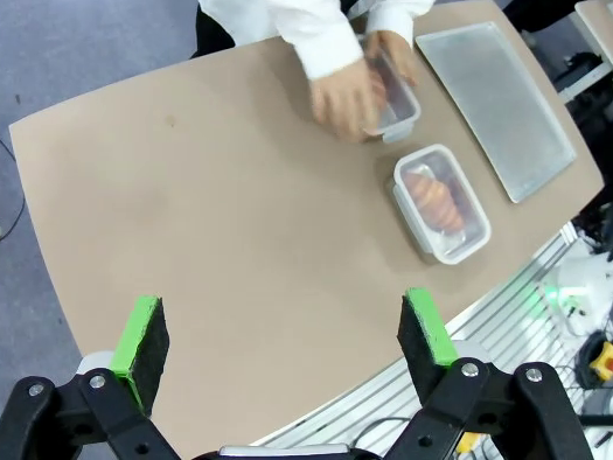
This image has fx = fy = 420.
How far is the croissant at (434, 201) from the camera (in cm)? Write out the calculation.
True span ≈ 11.5 cm
Endpoints: (420, 174), (451, 232)
Apparent span = √((451 - 420)² + (232 - 174)²) = 66 px
Distance = focal length · true span / apparent span = 420 · 11.5 / 66 = 73.2 cm
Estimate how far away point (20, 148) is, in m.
0.579
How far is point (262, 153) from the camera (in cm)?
67.5
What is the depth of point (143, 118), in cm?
64.4
